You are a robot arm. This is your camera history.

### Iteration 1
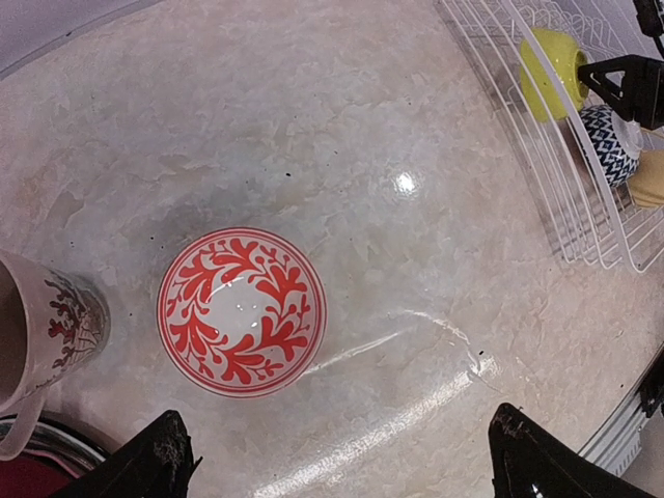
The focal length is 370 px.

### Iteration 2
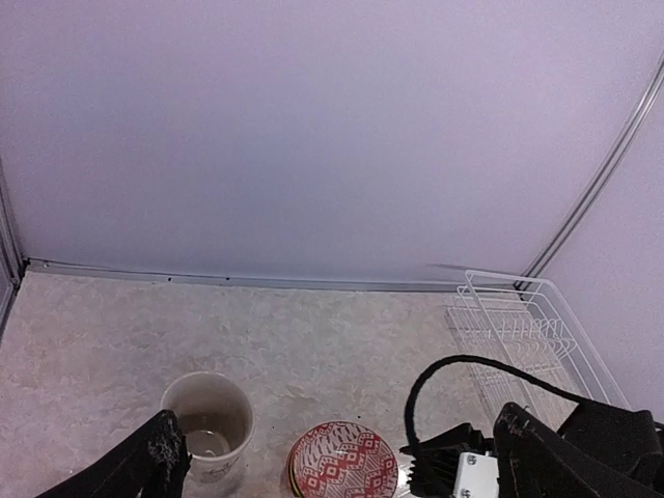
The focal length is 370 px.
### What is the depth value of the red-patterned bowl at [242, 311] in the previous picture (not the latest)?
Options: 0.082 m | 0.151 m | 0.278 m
0.278 m

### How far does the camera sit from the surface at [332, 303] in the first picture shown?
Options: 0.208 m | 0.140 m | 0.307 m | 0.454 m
0.307 m

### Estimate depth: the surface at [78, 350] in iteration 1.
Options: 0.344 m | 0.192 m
0.192 m

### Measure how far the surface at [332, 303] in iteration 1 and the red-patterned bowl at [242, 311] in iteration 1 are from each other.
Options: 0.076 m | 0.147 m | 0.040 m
0.076 m

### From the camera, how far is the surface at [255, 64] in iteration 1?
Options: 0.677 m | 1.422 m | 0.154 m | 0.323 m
0.323 m

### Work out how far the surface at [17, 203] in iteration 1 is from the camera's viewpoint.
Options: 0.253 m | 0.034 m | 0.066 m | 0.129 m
0.253 m

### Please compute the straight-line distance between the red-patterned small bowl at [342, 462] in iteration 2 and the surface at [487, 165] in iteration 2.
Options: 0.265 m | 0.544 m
0.544 m

